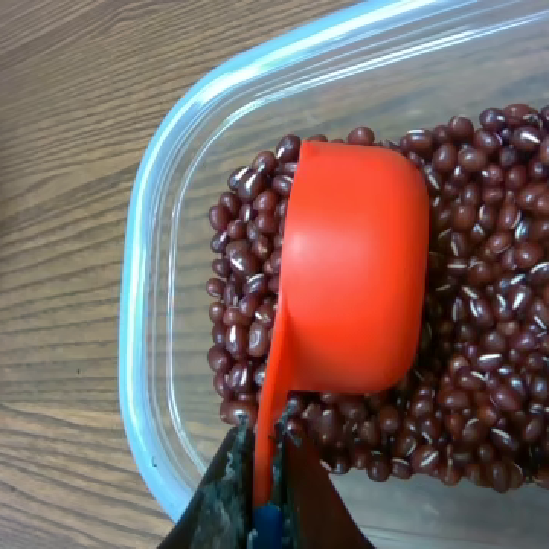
Could you work out the full three-part move from my fingertips to the bright red-orange plastic scoop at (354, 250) in m? Return JSON. Positive means right and up and forward.

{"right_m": 0.015, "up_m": 0.034, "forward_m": 0.020}

